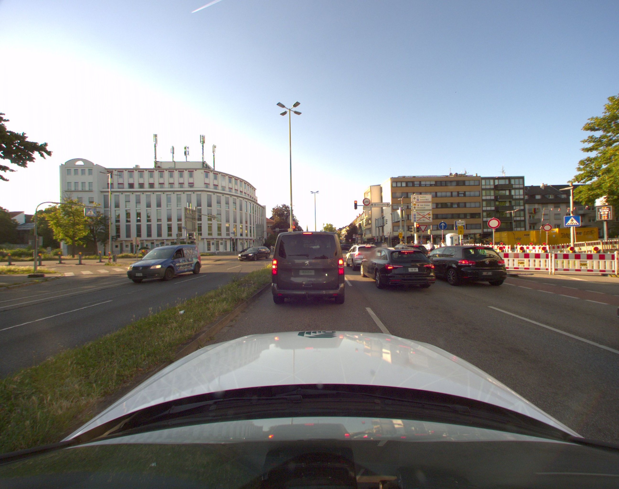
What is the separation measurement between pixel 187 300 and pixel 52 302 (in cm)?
471

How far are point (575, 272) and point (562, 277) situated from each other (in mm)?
2793

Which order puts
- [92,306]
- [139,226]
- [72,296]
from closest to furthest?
[92,306] → [72,296] → [139,226]

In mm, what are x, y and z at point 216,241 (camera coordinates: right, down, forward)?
(-25691, -274, 61164)

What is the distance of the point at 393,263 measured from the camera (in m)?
7.35

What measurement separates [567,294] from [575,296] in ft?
0.70

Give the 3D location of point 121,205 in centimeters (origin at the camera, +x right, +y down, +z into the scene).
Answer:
(-4644, -897, 5595)

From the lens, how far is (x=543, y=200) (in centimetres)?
6075

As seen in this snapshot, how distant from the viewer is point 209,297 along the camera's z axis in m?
6.14

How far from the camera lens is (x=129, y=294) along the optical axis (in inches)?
315

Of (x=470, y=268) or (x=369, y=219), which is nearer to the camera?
(x=470, y=268)

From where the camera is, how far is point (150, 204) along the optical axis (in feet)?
185

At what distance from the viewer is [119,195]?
55859 millimetres

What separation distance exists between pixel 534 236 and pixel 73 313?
48763mm

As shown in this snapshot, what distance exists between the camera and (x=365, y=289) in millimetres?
7891

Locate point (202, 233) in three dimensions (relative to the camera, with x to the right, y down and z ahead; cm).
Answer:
(-2757, -242, 5742)

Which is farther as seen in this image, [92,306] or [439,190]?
[439,190]

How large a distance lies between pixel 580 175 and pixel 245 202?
6609cm

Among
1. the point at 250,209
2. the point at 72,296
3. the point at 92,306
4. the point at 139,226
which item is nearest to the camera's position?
the point at 92,306

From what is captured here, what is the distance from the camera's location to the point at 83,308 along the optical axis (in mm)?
6354

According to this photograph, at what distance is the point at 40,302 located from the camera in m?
7.60

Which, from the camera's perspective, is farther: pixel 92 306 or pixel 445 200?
pixel 445 200

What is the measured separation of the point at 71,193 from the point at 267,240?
48.9 metres
